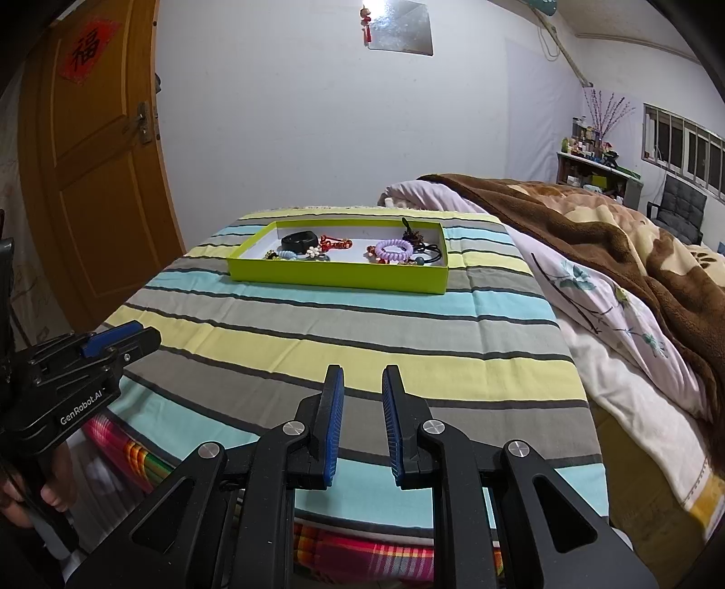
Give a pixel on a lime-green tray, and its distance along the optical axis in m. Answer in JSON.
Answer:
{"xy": [337, 276], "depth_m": 0.316}

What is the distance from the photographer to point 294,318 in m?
0.284

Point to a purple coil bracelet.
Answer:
[393,248]

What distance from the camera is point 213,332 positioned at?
10.55 inches

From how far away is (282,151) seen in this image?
48.26 inches

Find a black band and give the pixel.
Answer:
(299, 239)

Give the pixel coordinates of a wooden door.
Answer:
(82, 181)

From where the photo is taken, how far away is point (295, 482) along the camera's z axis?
0.212 feet

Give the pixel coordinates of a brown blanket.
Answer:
(611, 226)

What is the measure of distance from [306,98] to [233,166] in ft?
1.659

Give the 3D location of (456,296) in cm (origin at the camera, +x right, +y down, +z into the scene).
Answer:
(10.8, -0.9, 29.8)

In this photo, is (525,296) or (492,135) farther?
(492,135)

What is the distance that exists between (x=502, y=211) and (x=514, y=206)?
43mm

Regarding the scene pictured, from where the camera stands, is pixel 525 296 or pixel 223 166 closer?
pixel 525 296

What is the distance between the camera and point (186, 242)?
51.73 inches

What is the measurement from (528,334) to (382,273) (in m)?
0.168

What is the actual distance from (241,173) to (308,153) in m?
0.361

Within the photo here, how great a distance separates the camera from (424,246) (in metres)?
0.383

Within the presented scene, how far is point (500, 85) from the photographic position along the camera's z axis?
1258mm

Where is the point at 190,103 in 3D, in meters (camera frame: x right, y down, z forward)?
(-0.841, -0.996, 0.915)

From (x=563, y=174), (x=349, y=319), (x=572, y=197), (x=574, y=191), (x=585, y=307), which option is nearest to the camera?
(x=349, y=319)

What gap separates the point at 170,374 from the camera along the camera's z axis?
21.5cm
